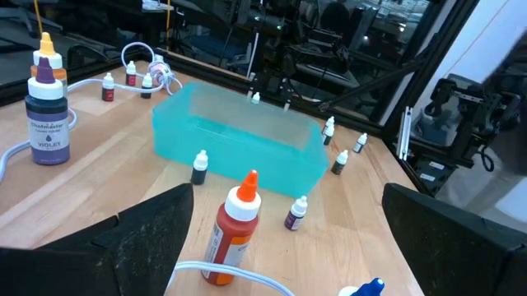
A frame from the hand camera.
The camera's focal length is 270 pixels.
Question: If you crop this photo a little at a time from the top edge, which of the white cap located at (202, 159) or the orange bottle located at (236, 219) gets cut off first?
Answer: The white cap

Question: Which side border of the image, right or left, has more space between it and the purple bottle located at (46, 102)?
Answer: Right

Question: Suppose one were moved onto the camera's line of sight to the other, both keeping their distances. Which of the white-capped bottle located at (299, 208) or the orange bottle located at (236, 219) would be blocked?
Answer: The white-capped bottle

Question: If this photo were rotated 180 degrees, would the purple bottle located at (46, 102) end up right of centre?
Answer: Yes

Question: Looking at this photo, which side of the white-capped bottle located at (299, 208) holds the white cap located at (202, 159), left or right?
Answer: Left

